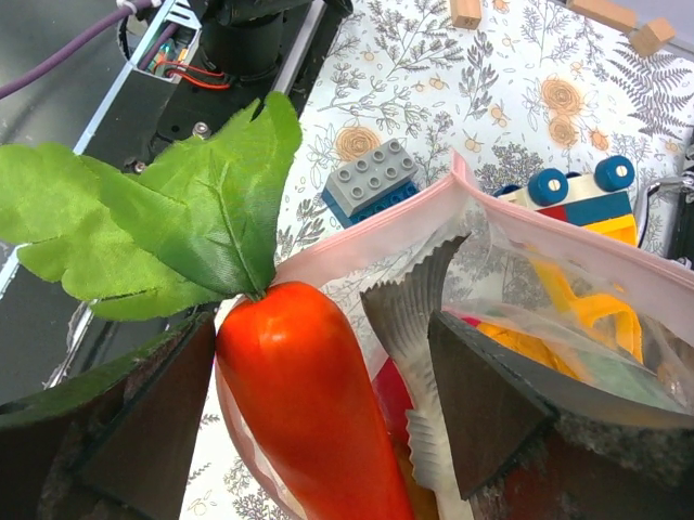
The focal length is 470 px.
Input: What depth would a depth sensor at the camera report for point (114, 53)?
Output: 37.8 cm
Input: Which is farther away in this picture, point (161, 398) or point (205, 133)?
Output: point (205, 133)
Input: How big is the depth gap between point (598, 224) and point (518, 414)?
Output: 29.2 cm
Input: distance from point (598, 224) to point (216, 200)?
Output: 34.0 cm
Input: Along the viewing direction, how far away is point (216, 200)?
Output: 12.4 cm
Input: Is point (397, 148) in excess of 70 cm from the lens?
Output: no
